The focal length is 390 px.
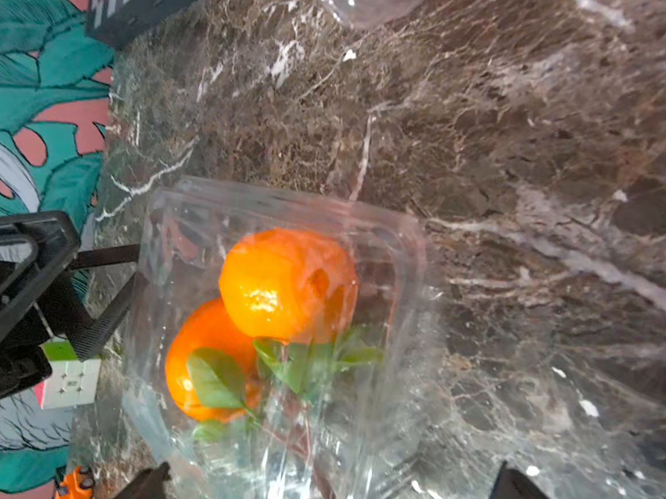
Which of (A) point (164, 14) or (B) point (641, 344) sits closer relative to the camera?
(B) point (641, 344)

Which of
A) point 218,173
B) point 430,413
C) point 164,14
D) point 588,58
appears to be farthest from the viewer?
point 164,14

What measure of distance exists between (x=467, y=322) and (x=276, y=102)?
0.187 metres

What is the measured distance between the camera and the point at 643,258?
0.399ft

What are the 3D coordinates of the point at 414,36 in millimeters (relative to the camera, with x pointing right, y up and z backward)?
(39, 96, -192)

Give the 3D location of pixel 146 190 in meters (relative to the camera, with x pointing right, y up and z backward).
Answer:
(-0.200, 0.058, -0.410)

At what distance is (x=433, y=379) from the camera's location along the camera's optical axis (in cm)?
16.4

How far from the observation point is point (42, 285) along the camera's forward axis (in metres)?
0.137

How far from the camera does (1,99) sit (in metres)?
0.498

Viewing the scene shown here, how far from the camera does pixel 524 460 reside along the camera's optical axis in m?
0.137

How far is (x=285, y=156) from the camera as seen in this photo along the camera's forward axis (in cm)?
25.3

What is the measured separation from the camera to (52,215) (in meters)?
0.140

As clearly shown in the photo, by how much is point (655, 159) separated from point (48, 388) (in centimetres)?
54.8

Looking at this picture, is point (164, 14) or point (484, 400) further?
point (164, 14)

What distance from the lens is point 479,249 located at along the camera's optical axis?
0.516 ft

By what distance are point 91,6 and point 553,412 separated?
0.628 metres

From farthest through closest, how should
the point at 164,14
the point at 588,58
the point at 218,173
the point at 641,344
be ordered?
1. the point at 164,14
2. the point at 218,173
3. the point at 588,58
4. the point at 641,344

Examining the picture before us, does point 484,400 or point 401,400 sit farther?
point 401,400

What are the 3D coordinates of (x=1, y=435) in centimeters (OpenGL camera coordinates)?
(-45.8, -24.0, -50.9)

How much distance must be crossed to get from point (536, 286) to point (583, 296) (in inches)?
0.58

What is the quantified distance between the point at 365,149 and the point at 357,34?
0.064 metres

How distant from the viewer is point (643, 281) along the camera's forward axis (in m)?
0.121
